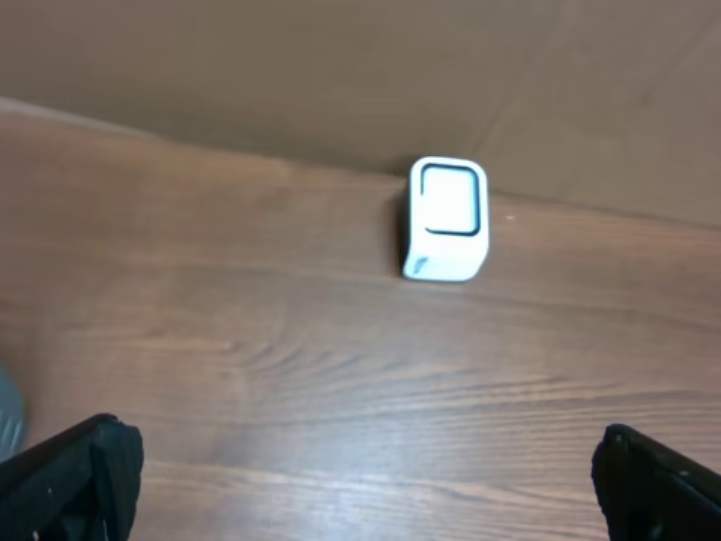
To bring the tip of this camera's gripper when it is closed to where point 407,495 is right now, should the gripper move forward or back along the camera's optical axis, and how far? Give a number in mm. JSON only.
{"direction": "forward", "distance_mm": 373}

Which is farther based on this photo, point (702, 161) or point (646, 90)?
point (702, 161)

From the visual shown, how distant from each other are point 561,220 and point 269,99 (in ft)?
1.372

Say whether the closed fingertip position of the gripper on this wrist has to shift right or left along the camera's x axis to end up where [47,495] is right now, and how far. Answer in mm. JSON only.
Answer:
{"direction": "left", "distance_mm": 46}

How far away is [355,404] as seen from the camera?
50.1 cm

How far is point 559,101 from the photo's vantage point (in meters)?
0.543

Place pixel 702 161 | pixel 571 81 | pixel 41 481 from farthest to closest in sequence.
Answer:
pixel 702 161
pixel 571 81
pixel 41 481

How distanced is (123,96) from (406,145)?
0.356 meters

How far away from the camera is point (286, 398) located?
0.491 m

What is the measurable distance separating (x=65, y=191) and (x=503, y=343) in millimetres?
536

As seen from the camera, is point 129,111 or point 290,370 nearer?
point 290,370

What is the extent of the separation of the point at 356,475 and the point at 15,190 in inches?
19.29

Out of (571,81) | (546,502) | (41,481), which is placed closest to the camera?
(41,481)

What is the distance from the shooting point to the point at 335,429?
19.12 inches

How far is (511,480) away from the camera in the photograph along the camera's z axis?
49.2 cm

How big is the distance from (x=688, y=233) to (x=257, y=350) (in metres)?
0.634

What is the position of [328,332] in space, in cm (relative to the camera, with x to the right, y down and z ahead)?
(-3.5, 6.8, 53.4)

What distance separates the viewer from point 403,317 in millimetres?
558

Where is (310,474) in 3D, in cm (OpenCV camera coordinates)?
(-4.8, 19.3, 46.2)

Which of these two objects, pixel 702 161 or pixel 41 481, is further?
pixel 702 161

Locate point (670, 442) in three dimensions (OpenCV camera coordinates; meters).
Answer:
(0.348, 0.193, 0.542)

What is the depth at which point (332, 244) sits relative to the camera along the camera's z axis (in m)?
0.589

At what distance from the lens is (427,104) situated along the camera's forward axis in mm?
562

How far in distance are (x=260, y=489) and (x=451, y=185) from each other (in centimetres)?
37.3

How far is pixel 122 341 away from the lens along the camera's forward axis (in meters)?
0.489

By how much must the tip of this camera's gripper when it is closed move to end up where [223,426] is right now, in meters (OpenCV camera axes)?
(-0.131, 0.116, 0.373)

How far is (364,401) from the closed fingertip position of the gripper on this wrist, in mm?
422
